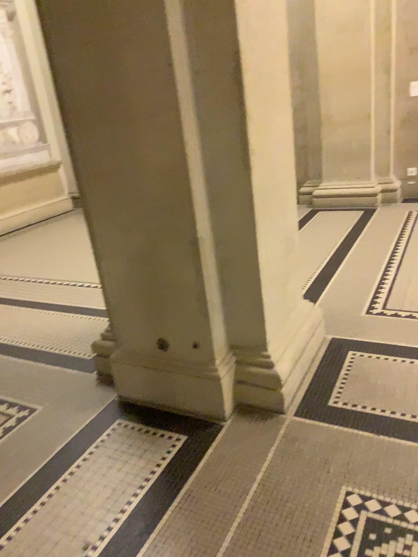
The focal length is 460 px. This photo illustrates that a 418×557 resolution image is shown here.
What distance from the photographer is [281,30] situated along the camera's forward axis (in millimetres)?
2064

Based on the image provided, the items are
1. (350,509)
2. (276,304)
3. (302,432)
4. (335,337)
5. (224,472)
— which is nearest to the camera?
(350,509)

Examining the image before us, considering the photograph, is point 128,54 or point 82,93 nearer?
point 128,54

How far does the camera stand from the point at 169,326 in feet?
6.66

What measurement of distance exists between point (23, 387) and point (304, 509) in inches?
66.3

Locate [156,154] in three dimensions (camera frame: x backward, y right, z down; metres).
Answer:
(-1.74, -0.19, -0.45)

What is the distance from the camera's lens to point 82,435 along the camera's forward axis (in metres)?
2.10

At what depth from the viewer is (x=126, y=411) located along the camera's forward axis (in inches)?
87.6

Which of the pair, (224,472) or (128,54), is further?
(224,472)

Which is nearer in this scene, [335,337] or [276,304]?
[276,304]

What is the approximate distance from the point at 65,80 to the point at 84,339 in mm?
1728

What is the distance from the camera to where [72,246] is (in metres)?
4.99

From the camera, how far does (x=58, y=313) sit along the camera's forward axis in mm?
3426

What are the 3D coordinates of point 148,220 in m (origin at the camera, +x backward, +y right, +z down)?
(-1.87, -0.24, -0.21)

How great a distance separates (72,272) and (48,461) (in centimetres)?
260

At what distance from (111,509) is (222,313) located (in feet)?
2.90

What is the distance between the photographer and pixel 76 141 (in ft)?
6.17

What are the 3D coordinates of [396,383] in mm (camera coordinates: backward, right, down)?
(-2143, 875, 514)

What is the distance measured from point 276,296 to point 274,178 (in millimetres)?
546

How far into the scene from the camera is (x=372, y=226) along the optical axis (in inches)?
175

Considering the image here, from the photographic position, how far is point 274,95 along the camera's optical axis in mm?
2035

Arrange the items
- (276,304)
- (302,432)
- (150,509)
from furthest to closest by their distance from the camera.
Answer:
(276,304)
(302,432)
(150,509)

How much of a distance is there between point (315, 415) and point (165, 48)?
5.22 feet
